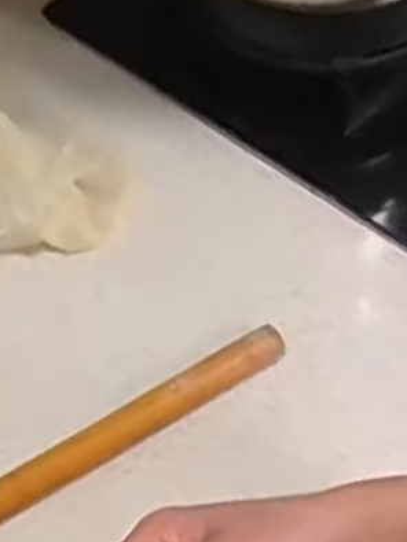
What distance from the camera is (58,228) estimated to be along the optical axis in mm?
776

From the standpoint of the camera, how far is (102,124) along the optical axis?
84.8 centimetres

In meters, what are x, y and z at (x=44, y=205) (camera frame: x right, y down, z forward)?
(-0.125, -0.051, 0.776)

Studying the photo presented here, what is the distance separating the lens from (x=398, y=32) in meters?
0.750

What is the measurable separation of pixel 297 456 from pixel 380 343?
10.7cm

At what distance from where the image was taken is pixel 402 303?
74.3 cm

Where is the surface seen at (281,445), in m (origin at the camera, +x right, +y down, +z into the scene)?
(0.056, 0.126, 0.698)

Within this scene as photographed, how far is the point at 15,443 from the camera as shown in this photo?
70.8cm

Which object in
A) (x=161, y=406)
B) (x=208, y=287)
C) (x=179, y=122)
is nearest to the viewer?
(x=161, y=406)

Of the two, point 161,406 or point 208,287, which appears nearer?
point 161,406

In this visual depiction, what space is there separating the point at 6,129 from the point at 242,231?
20.9 cm

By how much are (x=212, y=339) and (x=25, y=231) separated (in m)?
0.169

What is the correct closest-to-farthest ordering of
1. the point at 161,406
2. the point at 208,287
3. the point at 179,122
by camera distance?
the point at 161,406 < the point at 208,287 < the point at 179,122

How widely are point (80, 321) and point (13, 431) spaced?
0.324 feet

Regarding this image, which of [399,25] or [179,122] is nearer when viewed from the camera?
[399,25]

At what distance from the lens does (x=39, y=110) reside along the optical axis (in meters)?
0.863

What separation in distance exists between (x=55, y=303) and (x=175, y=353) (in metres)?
0.103

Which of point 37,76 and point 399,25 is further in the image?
point 37,76

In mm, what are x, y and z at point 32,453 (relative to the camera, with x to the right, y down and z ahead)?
(-124, 133, 704)

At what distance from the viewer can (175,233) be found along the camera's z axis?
2.559 ft

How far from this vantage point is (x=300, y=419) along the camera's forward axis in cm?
70.3

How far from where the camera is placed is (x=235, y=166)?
2.661 feet

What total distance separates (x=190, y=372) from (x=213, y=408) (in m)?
0.032
